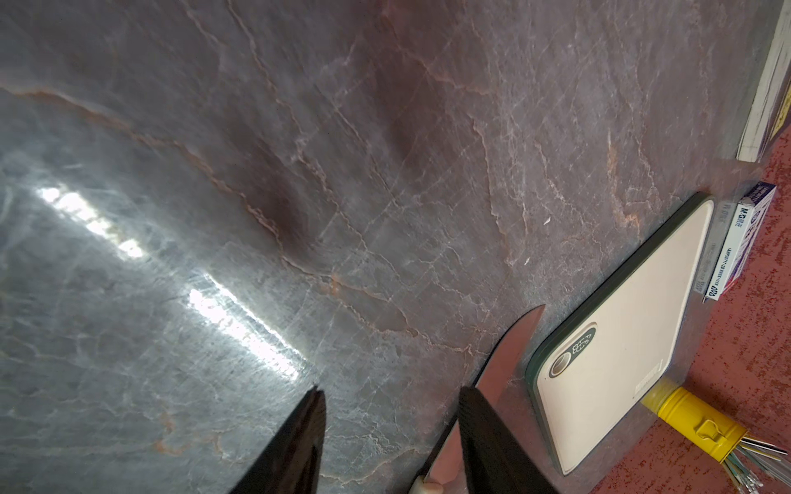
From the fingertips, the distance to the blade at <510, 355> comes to 18.2 cm.
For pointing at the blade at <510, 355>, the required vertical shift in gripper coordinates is down.
